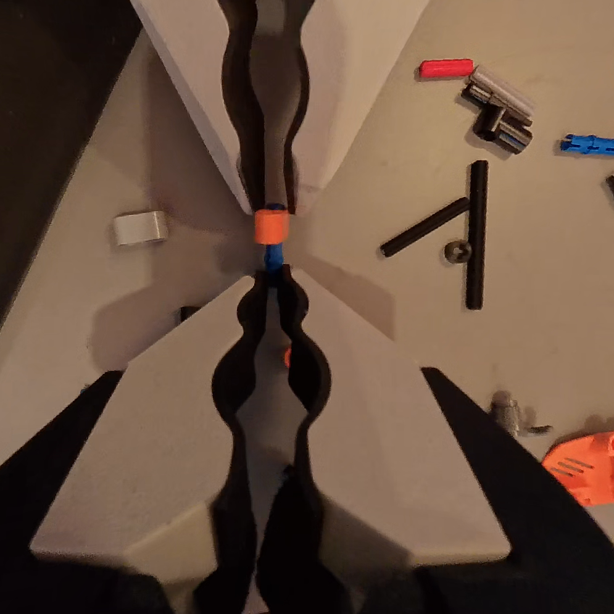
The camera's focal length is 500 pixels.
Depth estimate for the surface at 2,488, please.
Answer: Close to 67 millimeters.
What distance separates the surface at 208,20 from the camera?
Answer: Maybe 102 millimeters.
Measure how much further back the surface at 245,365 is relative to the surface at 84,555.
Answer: Just about 43 millimeters.
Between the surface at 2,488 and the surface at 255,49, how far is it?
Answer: About 137 millimeters, straight-line.
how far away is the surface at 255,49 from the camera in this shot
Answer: Depth: 152 millimeters.
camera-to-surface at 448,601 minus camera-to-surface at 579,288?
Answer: Looks like -115 millimeters.
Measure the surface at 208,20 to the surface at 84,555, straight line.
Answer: They're about 100 millimeters apart.
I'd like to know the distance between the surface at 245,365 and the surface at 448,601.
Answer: The distance is about 58 millimeters.
